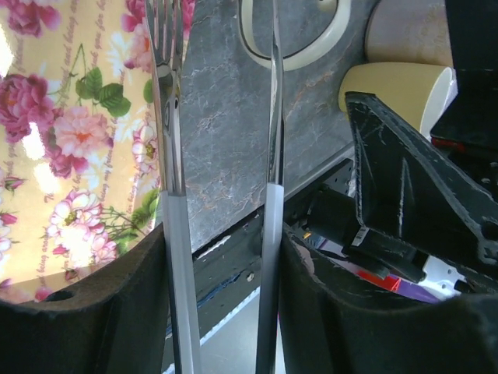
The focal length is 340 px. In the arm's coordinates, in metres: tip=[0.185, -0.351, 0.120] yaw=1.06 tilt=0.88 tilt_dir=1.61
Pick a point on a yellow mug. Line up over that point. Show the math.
Yellow mug: pixel (412, 86)
Where the gripper would land: (104, 165)
Gap right in the picture ≈ 0.307 m
Gap up in the picture ≈ 0.019 m
Picture right, in the arm's axes = (cos(yaw), sin(yaw)) = (cos(1.06), sin(1.06)) = (0.489, 0.872)
Picture up, in the arm's axes = (-sin(yaw), cos(yaw)) = (-0.872, 0.489)
Move = gap right × picture right + gap up × picture up = 0.307 × (0.489, 0.872) + 0.019 × (-0.872, 0.489) = (0.134, 0.277) m
Target = tip + move = (0.185, -0.351) + (0.134, 0.277) = (0.319, -0.074) m
Distance to move = √(0.134² + 0.277²) = 0.308 m
Already lined up (within 0.02 m)? 0.308 ≥ 0.02, so no
